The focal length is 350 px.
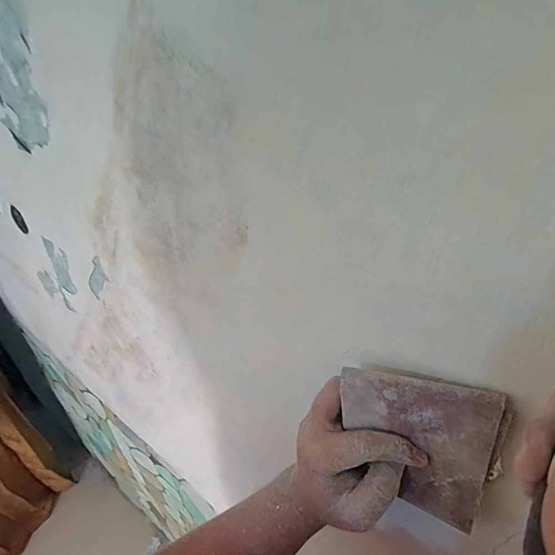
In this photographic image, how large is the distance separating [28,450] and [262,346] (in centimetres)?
157.8

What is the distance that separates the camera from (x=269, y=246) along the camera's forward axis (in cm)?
29.1

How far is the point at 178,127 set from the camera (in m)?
0.283

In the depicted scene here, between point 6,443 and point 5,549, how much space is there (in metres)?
0.584

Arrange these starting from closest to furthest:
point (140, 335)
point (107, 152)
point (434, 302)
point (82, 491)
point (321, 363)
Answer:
point (434, 302), point (321, 363), point (107, 152), point (140, 335), point (82, 491)

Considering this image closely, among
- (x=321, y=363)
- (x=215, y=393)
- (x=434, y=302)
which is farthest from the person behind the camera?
(x=215, y=393)

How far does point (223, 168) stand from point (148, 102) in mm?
89

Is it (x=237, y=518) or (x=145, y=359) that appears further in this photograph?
(x=145, y=359)

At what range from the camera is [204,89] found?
0.821 ft

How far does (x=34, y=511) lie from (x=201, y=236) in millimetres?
1922

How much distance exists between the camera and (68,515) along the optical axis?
1664 mm

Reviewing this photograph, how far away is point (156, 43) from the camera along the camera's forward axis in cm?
25.6

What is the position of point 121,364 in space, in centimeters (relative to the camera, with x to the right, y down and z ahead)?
(-31.2, 17.5, 70.5)

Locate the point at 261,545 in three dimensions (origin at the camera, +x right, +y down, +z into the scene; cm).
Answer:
(-1.4, 23.3, 30.6)

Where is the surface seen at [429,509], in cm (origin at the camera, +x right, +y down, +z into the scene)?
(11.6, 17.7, 26.9)

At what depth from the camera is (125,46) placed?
27.5cm

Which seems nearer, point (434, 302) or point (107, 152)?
point (434, 302)

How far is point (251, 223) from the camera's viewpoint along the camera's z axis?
0.936 feet

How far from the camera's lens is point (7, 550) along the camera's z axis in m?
1.528

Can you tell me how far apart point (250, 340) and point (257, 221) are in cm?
13.7

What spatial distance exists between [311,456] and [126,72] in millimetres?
339

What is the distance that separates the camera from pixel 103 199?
0.417 metres

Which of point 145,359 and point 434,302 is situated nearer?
point 434,302
